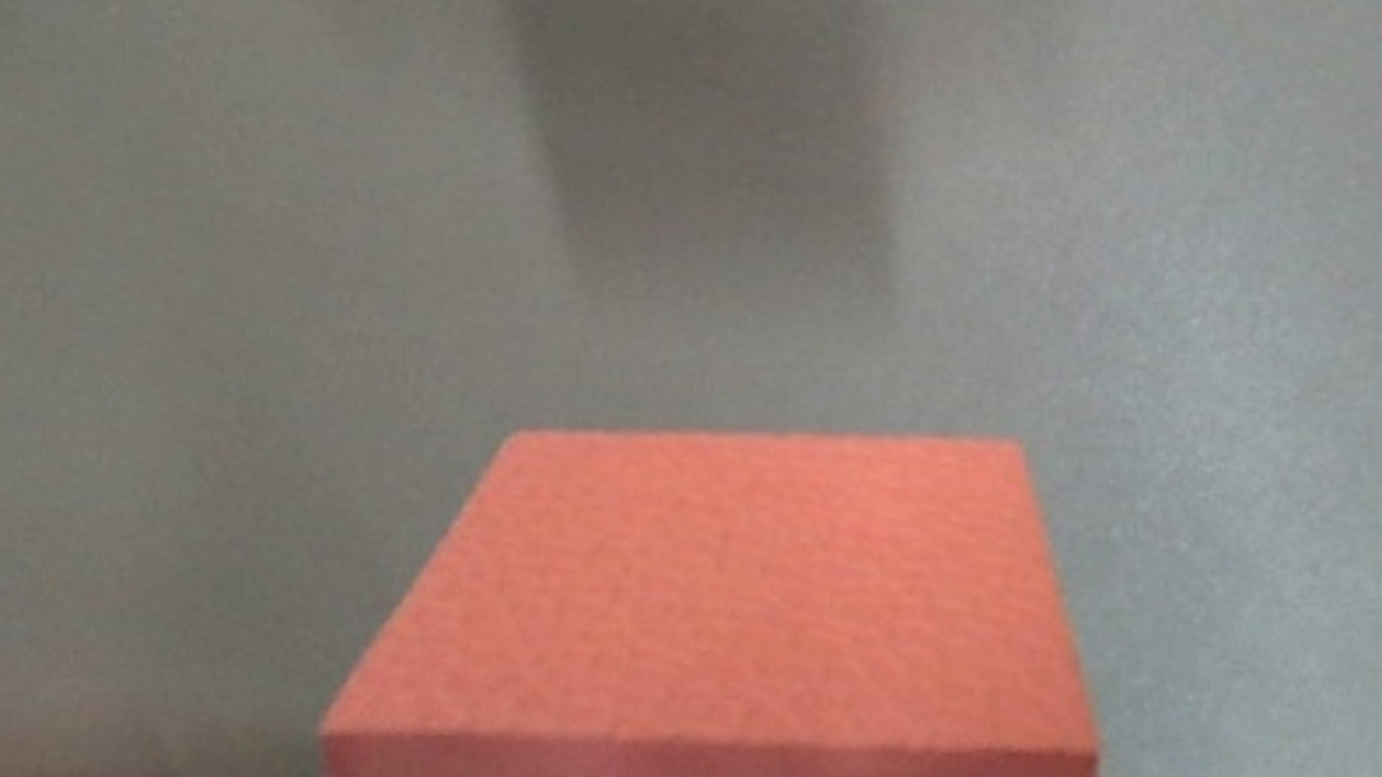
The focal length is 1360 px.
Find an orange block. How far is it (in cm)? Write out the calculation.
Position in the image: (708, 750)
Edge pixels: (327, 766), (1096, 766)
Size in the image = 1096 - 327 = 769 px
Real size ≈ 5.9 cm
Depth = focal length · real size / size in the image = 1360 · 5.9 / 769 = 10.4 cm
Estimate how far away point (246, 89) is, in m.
0.263
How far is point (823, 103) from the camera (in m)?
0.253
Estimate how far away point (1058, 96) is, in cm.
24.8
